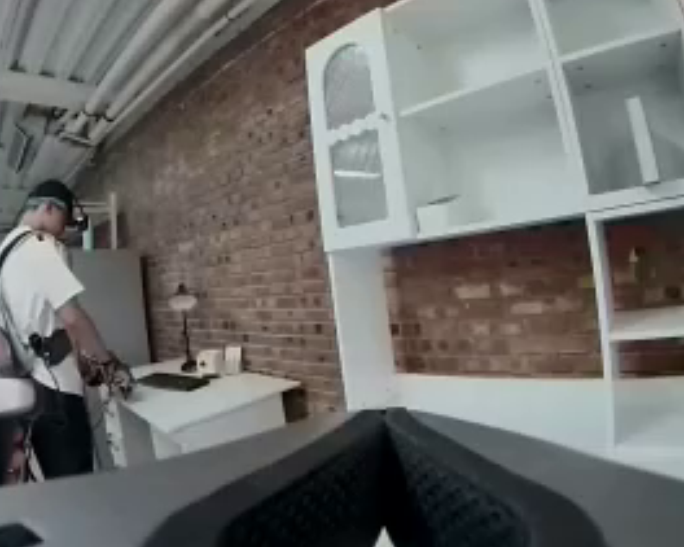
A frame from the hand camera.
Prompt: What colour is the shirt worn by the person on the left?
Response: White

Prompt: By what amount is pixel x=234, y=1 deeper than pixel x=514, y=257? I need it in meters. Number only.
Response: 0.59

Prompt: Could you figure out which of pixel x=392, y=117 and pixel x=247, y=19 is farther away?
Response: pixel x=247, y=19

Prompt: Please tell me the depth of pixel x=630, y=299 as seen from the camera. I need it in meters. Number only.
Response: 0.87

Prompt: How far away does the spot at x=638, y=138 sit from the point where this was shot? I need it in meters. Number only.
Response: 0.57

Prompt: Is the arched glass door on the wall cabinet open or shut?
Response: The arched glass door is shut.

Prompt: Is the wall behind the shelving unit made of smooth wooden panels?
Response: No, it's brick

